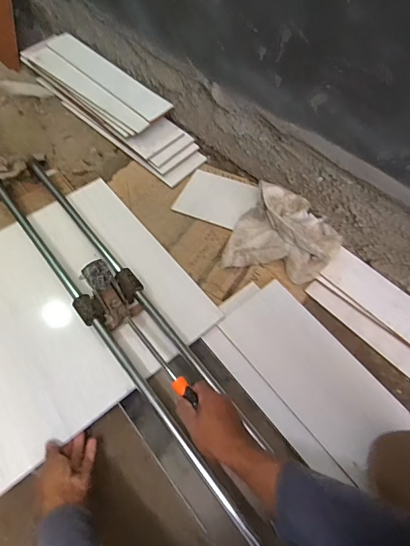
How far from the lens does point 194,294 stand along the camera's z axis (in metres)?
0.877

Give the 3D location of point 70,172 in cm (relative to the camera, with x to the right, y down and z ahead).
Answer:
(-38.7, -29.4, 112.9)

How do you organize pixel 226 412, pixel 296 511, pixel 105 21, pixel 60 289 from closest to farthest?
pixel 296 511, pixel 226 412, pixel 60 289, pixel 105 21

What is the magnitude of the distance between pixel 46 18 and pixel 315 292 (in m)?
1.332

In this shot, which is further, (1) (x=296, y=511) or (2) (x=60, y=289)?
(2) (x=60, y=289)

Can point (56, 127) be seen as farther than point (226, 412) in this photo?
Yes

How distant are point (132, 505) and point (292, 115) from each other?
79.4 centimetres

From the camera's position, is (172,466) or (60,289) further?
(60,289)

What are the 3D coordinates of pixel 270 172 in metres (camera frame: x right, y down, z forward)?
(0.169, -0.261, 0.972)

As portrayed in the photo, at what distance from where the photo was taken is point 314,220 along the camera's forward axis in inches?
35.33

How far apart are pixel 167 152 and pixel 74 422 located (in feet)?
2.317

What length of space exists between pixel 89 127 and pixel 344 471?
1.125 meters

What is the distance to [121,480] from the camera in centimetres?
75.2

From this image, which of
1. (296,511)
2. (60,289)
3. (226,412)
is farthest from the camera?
(60,289)

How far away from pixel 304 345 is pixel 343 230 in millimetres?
291

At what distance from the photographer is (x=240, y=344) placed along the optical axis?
0.838 metres

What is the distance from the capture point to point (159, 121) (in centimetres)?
112.1

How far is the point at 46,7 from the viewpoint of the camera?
128.7cm

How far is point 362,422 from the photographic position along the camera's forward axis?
773 mm

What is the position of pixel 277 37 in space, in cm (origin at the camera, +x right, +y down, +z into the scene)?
(13.1, -42.5, 66.1)

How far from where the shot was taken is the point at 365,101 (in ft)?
2.029

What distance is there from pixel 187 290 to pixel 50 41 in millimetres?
1003

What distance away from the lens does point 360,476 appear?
2.355 feet
